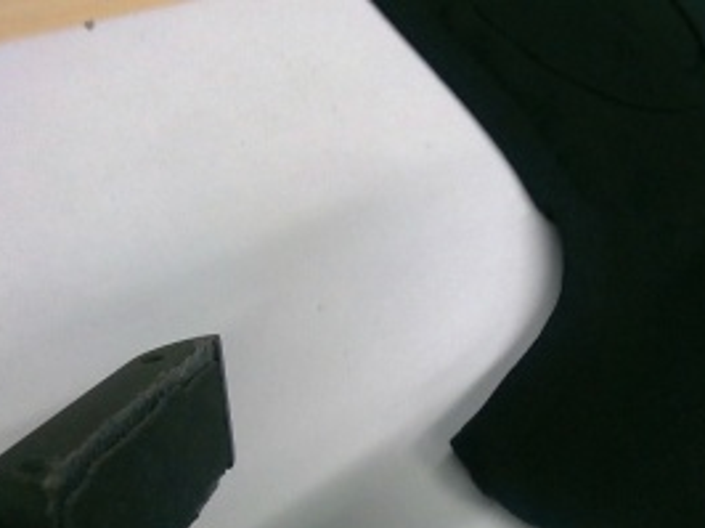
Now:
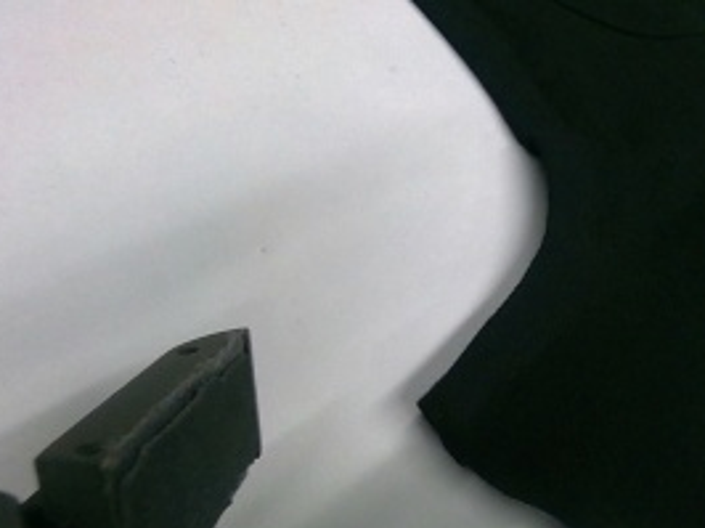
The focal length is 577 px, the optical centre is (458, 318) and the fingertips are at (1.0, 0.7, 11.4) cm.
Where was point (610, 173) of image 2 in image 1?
[619, 238]
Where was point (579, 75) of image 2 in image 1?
[592, 148]
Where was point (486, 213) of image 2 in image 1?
[505, 273]
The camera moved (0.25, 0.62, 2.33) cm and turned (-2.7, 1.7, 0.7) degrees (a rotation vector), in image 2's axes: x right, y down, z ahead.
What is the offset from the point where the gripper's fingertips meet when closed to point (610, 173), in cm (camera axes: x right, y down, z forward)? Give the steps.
Same point in image 1: (619, 238)
Lens distortion: small
With the camera's turn undone = (619, 238) rotated by (2.7, -1.7, -0.7) degrees = (601, 209)
Disparity in y = 209 - 173 = 36 px
Pixels from centre = 209 - 318 = -109 px
Depth = (focal length · move down - pixels from centre · move ahead) / disparity = (577 · 0.62 - (-109) · 2.33) / 36 = (357.74 - (-253.97)) / 36 = 611.71 / 36 = 17.0 cm
Right of the camera = (x - centre x) · depth / focal length = (610 - 458) · 17.0 / 577 = 4.5 cm
Down from the camera = (y - centre y) · depth / focal length = (173 - 318) · 17.0 / 577 = -4.3 cm
From the fingertips = (right, down, depth) - fingertips = (4.5, -4.3, 17.0) - (1.0, 0.7, 11.4) = (3.5, -5.0, 5.6) cm
Between the fingers? no
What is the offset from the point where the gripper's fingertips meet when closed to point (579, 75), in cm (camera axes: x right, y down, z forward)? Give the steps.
Same point in image 1: (592, 148)
Lens distortion: small
With the camera's turn undone = (592, 148) rotated by (2.7, -1.7, -0.7) degrees = (574, 118)
Disparity in y = 118 - 75 = 43 px
Pixels from centre = 118 - 318 = -200 px
Depth = (focal length · move down - pixels from centre · move ahead) / disparity = (577 · 0.62 - (-200) · 2.33) / 43 = (357.74 - (-466)) / 43 = 823.74 / 43 = 19.2 cm
Right of the camera = (x - centre x) · depth / focal length = (579 - 458) · 19.2 / 577 = 4.0 cm
Down from the camera = (y - centre y) · depth / focal length = (75 - 318) · 19.2 / 577 = -8.1 cm
From the fingertips = (right, down, depth) - fingertips = (4.0, -8.1, 19.2) - (1.0, 0.7, 11.4) = (3.0, -8.8, 7.8) cm
Between the fingers? no
